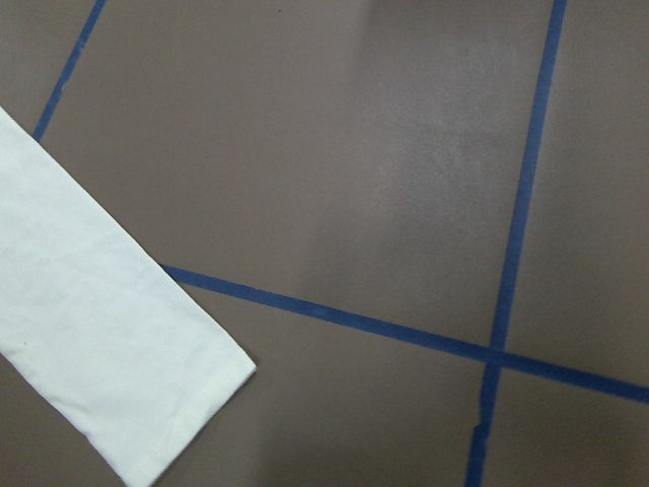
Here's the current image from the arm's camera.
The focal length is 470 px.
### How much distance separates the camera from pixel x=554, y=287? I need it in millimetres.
Around 280 millimetres

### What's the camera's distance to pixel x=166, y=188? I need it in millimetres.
Around 344 millimetres

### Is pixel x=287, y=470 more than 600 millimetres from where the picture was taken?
No

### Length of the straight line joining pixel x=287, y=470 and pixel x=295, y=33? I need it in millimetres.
Around 308 millimetres

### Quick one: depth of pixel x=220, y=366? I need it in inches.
Around 11.8 inches

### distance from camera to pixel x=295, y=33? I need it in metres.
Around 0.363 metres

